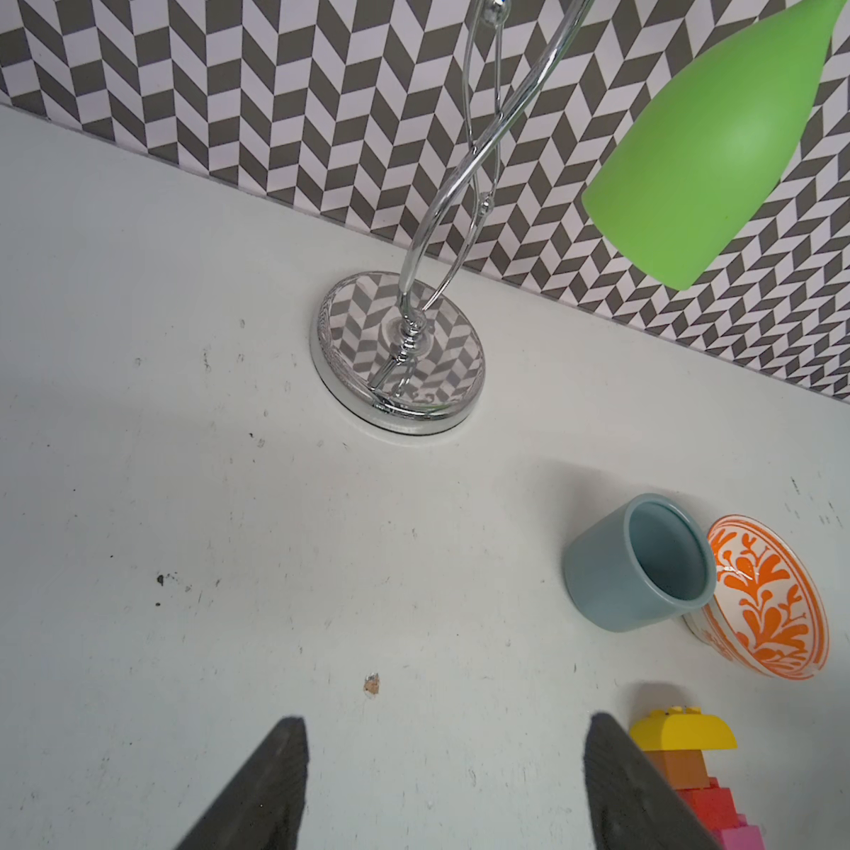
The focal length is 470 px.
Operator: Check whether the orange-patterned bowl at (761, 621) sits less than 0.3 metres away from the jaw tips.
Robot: nope
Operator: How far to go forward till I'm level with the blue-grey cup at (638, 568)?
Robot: 174 millimetres
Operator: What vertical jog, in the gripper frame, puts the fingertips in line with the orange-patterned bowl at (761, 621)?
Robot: 197 millimetres down
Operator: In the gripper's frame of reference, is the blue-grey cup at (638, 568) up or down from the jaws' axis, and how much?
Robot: 103 millimetres down
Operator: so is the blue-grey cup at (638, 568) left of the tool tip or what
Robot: nope
